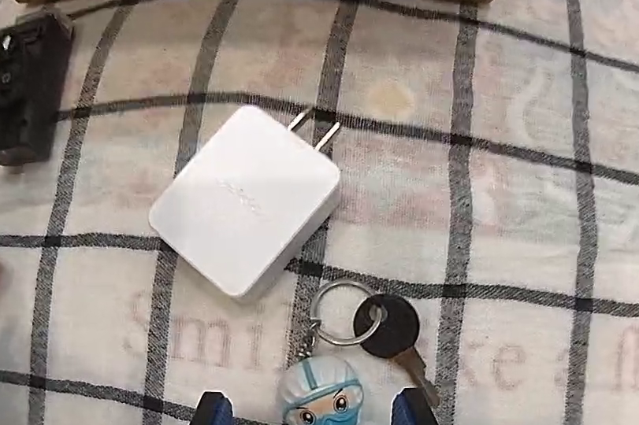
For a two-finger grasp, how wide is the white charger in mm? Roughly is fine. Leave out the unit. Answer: 53
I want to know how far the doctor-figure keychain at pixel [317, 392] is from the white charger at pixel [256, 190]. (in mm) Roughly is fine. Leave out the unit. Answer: 65
